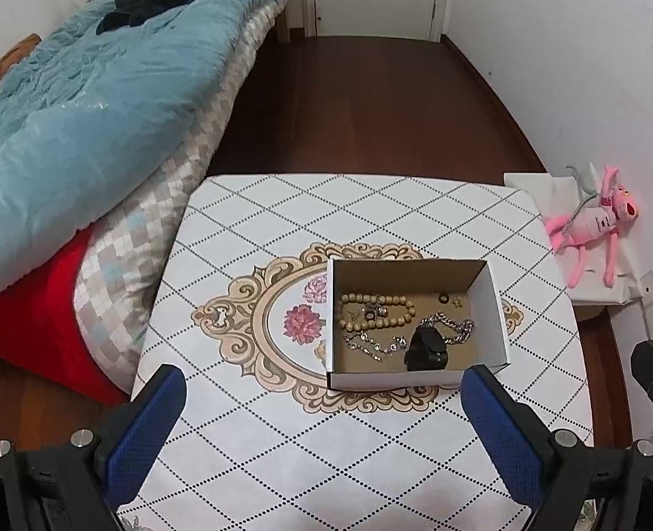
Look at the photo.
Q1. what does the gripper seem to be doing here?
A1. probably picking or sorting jewelry in a box

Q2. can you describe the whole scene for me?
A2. a small table with a white diamond-patterned cover holds an open box with a beaded bracelet, silvery chains and a black item inside. a bed with rumpled blue bedding is on the left, and a pink plush toy sits on something white by the wall on the right. dark gripper fingers with blue pads reach in from the bottom.

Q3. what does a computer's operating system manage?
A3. the hardware and running programs

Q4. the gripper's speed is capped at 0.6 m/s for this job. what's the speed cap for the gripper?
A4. 0.6 m/s

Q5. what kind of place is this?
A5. it looks like a bedroom with a dark wood floor and a small table set next to the bed.

Q6. Need depth of the surface at (104, 322) from the camera. Measure in cm. Round it. Tell me briefly.
A6. Depth: 36 centimeters.

